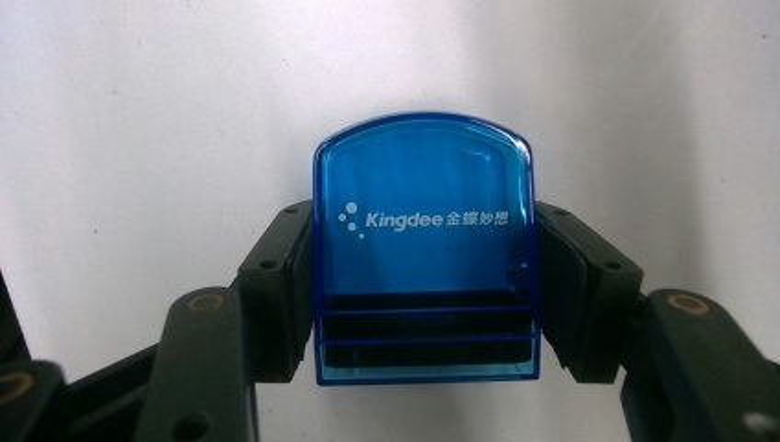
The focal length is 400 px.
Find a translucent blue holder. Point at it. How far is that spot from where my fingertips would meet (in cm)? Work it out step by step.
Where the fingertips would meet: pixel (420, 244), depth ≈ 11.2 cm
Translucent blue holder: pixel (425, 280), depth ≈ 8.2 cm
Forward = object depth - fingertip depth = 8.2 - 11.2 = -3.0 cm
Right of the fingertips ≈ -0.1 cm
Down from the fingertips ≈ 0.6 cm
Total distance = √(forward² + right² + down²) = √((-3.0)² + (-0.1)² + 0.6²) = 3.1 cm
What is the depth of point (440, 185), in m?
0.081
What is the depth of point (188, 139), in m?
0.106
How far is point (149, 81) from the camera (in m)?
0.104
